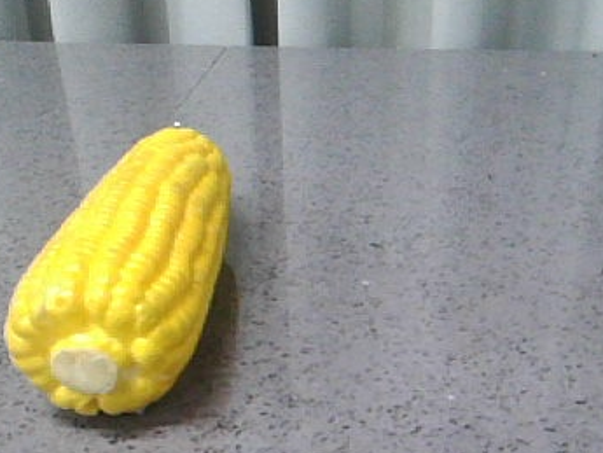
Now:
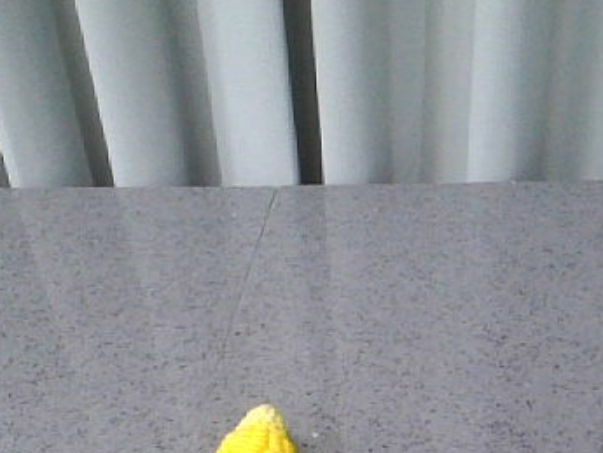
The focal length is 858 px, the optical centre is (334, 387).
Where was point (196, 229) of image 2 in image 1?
[138, 67]
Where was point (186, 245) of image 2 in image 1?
[125, 76]
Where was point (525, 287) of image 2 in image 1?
[487, 108]
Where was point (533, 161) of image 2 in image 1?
[497, 32]
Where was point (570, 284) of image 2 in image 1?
[534, 107]
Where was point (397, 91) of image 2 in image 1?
out of view
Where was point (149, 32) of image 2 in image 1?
out of view
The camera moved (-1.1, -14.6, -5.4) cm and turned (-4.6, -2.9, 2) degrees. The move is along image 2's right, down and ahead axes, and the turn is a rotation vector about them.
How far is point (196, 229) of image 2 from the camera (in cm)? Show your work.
Same point in image 1: (138, 67)
Lens distortion: small
With the camera's turn undone = (138, 67) rotated by (4.6, 2.9, -2) degrees = (165, -4)
Shift in y = -4 - 229 = -233 px
Pixels from centre = -4 - 387 = -391 px
Depth = (focal length * move down - pixels from centre * move ahead) / shift = (858 * (-14.6) - (-391) * (-5.4)) / (-233) = (-12526.8 - 2111.4) / (-233) = -14638.2 / (-233) = 62.8 cm
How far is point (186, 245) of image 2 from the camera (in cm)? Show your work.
Same point in image 1: (125, 76)
Lens distortion: small
With the camera's turn undone = (125, 76) rotated by (4.6, 2.9, -2) degrees = (152, 7)
Shift in y = 7 - 245 = -238 px
Pixels from centre = 7 - 387 = -380 px
Depth = (focal length * move down - pixels from centre * move ahead) / shift = (858 * (-14.6) - (-380) * (-5.4)) / (-238) = (-12526.8 - 2052) / (-238) = -14578.8 / (-238) = 61.3 cm
